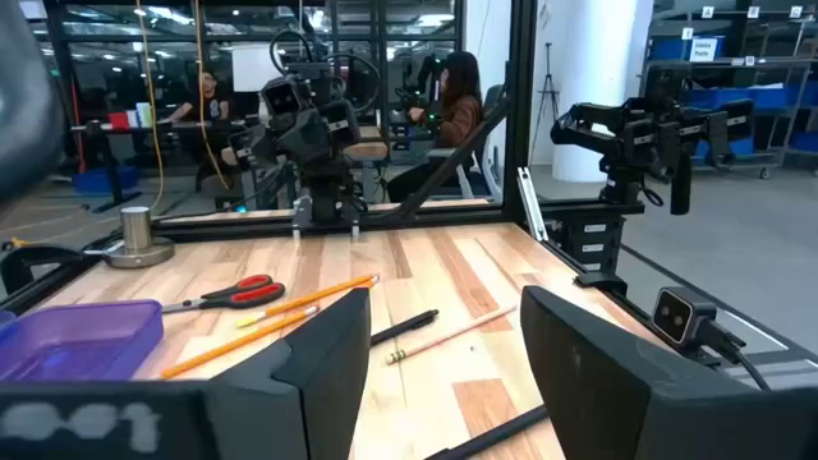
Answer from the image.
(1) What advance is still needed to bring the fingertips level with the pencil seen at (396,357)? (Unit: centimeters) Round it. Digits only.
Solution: 25
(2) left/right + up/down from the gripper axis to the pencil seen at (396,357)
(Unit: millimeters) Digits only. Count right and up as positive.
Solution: -26, -201
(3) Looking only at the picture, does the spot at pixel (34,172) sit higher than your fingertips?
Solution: yes
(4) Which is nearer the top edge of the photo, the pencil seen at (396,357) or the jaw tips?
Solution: the jaw tips
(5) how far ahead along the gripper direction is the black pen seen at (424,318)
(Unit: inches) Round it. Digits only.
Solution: 12
